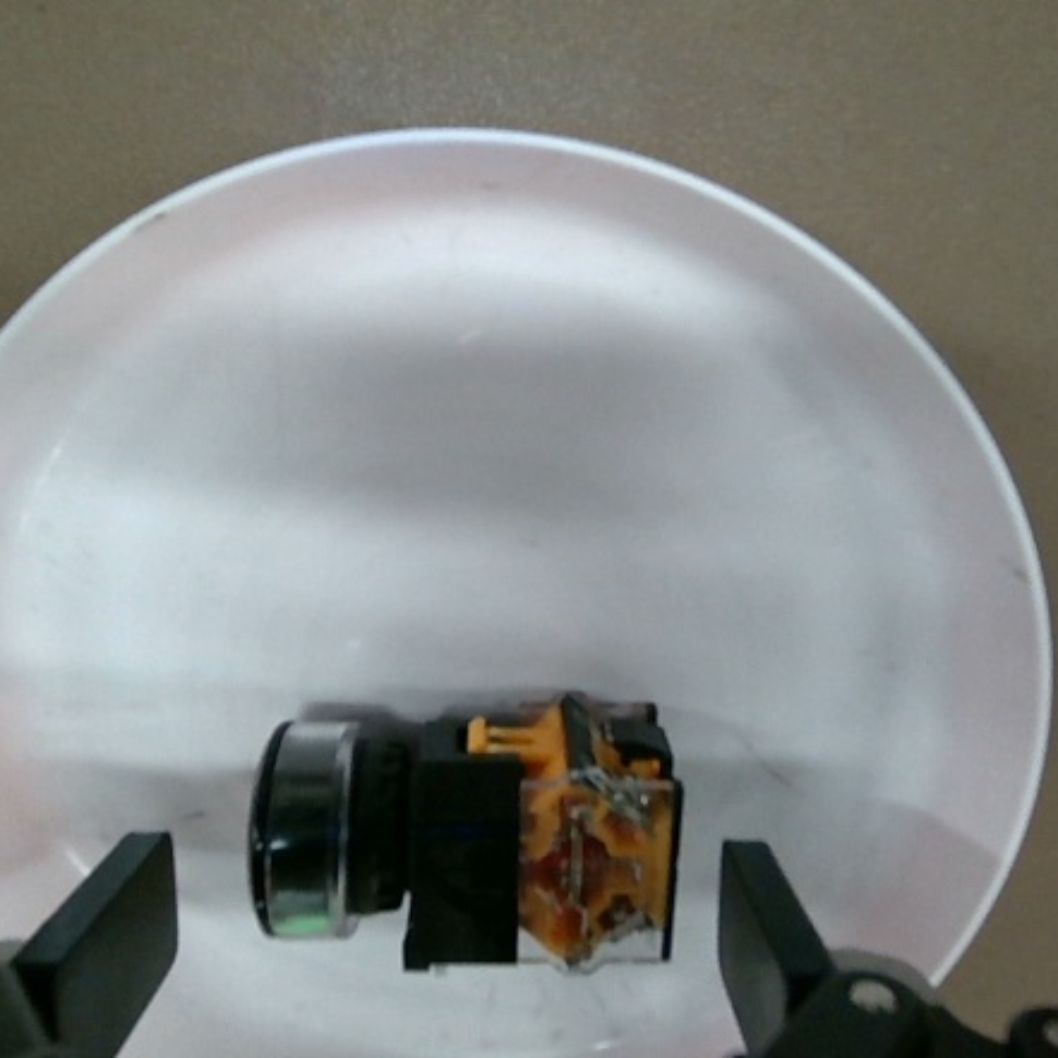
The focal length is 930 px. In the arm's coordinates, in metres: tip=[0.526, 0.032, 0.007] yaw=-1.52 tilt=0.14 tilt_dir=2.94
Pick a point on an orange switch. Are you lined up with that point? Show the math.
Orange switch: at (550, 869)
Where the gripper would land: (455, 862)
Offset right in the image ≈ 0.017 m
Offset up in the image ≈ 0.010 m
Image right, in the arm's axes = (cos(yaw), sin(yaw)) = (cos(-1.52), sin(-1.52)) = (0.051, -0.999)
Image up, in the arm's axes = (-sin(yaw), cos(yaw)) = (0.999, 0.051)
Move = offset right * image right + offset up * image up = 0.017 * (0.051, -0.999) + 0.010 * (0.999, 0.051) = (0.011, -0.016) m
Goal = tip + move = (0.526, 0.032) + (0.011, -0.016) = (0.537, 0.016) m
Distance to move = sqrt(0.011^2 + (-0.016)^2) = 0.019 m
Lined up (within 0.02 m)? 0.019 < 0.02, so yes
